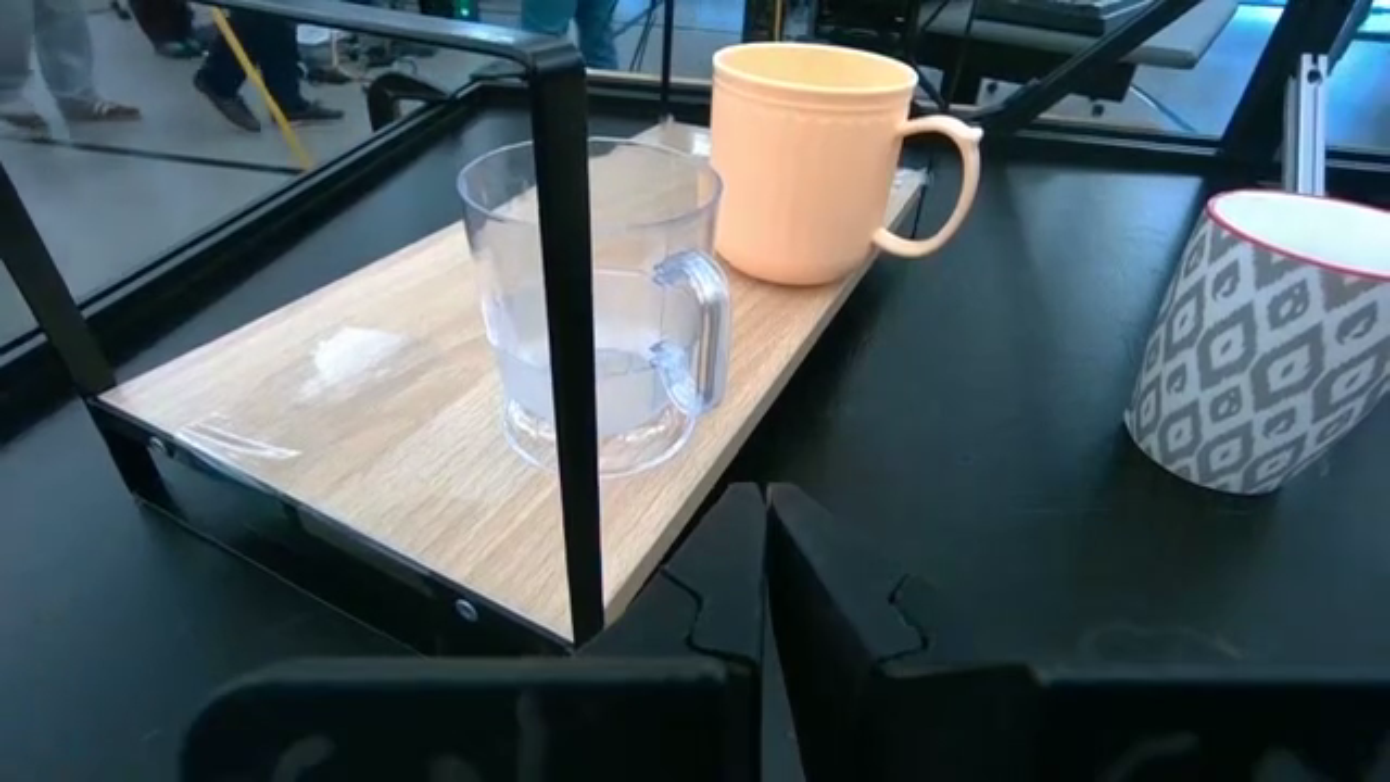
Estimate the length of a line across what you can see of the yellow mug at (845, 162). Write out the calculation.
Physical size ≈ 10.1 cm
Opposite edges: (845, 48), (845, 272)
Apparent size = 272 - 48 = 224 px
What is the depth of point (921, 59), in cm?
95.0
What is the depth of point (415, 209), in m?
0.483
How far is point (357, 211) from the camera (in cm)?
47.4
